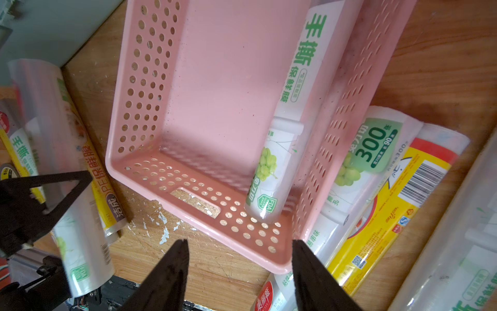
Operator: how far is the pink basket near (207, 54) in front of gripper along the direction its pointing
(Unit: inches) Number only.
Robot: 8.7
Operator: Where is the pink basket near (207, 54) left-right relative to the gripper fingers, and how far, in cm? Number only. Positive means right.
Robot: -5.4
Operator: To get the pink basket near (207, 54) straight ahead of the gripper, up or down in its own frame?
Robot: up
